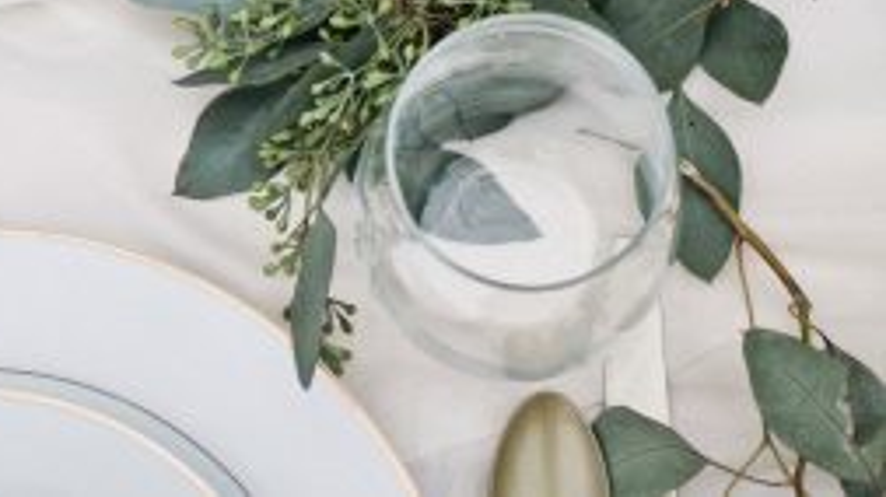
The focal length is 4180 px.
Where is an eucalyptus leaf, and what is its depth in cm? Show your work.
Position in the image: (719, 173)
Opposite edges: (691, 99), (709, 281)
Apparent span = sqrt((709 - 691)**2 + (281 - 99)**2) = 183 px
Actual span ~ 6.1 cm
Depth = focal length * actual span / apparent span = 4180 * 6.1 / 183 = 139.3 cm
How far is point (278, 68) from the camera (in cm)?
137.5
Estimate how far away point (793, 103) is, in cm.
141.3
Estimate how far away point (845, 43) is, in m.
1.421
